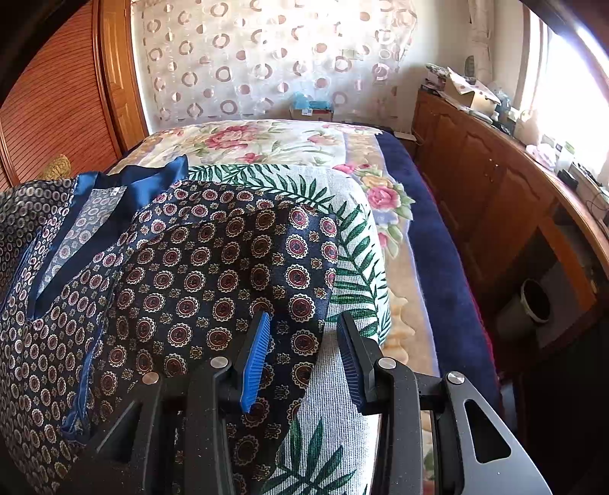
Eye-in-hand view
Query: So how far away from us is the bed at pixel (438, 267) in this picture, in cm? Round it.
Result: 47 cm.
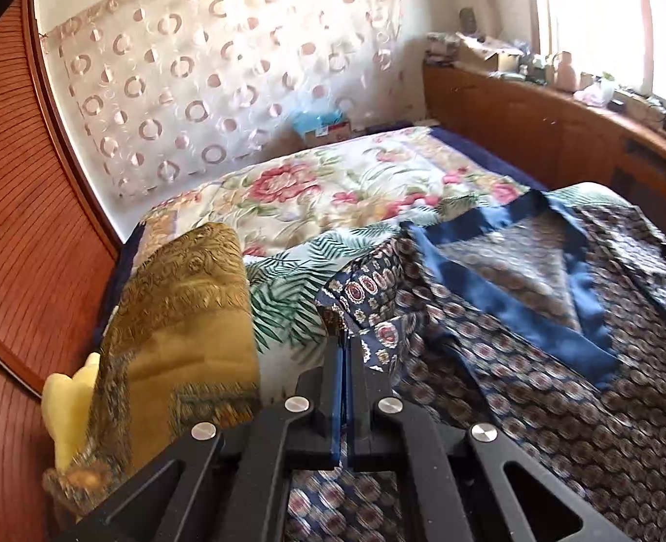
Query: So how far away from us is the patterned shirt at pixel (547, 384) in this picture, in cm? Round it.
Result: 16 cm.
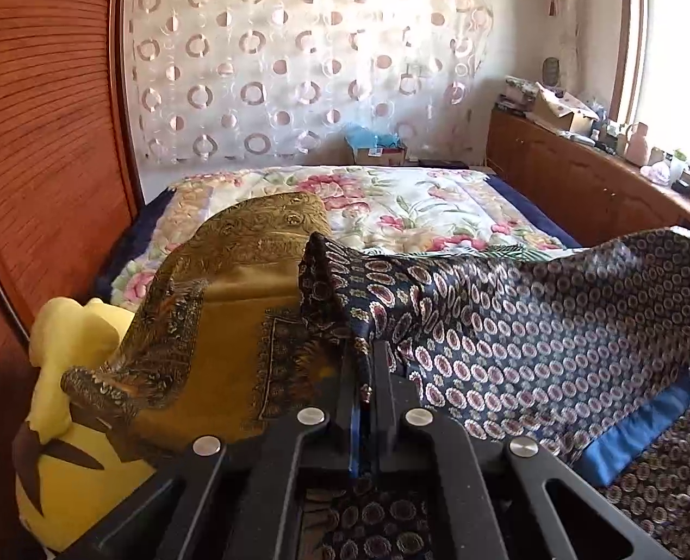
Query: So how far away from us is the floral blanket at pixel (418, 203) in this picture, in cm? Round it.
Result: 107 cm.
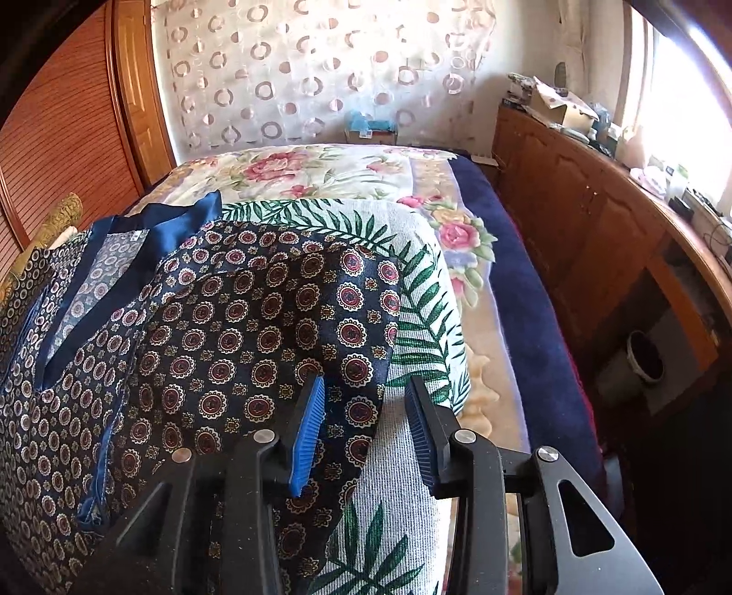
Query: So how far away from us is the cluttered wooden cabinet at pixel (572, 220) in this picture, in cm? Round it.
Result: 87 cm.
